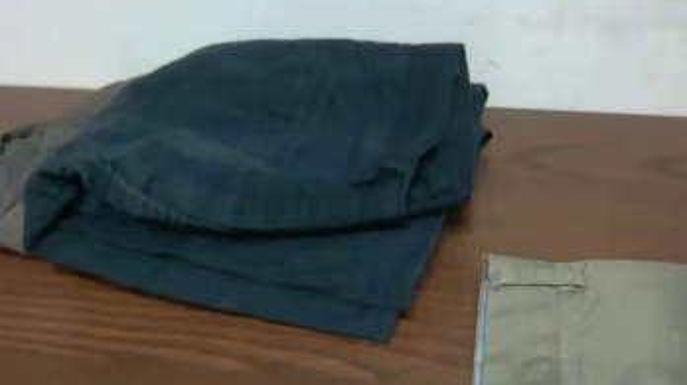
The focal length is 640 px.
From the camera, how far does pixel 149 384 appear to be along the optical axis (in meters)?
0.323

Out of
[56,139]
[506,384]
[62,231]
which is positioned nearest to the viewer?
[506,384]

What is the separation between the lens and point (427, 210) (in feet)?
1.270

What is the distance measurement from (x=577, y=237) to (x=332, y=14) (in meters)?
0.297

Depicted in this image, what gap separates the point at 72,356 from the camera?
1.122 feet

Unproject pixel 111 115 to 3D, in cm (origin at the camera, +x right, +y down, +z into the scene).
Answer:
(-14.8, -4.9, 43.2)

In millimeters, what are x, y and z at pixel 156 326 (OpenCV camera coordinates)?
(-100, 73, 359)

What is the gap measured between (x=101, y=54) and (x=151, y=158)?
0.294 m

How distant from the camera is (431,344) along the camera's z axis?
1.097 ft

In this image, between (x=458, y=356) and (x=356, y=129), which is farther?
(x=356, y=129)

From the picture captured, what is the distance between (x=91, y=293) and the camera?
38.6cm

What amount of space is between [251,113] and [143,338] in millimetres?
176

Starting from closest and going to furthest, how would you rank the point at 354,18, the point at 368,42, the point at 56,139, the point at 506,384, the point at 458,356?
the point at 506,384, the point at 458,356, the point at 56,139, the point at 368,42, the point at 354,18

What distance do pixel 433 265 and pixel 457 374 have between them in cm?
9.0

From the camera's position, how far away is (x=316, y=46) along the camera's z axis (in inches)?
20.69

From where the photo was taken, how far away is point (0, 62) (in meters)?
0.655

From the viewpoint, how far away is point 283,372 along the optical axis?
1.064 feet

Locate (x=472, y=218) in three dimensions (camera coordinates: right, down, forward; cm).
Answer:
(8.9, 1.8, 43.5)

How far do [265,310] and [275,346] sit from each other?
0.083 feet

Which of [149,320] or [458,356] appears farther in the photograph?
[149,320]

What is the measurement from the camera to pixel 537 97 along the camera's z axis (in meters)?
0.578

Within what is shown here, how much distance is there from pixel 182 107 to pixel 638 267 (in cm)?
31.7

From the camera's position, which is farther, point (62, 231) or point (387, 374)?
point (62, 231)
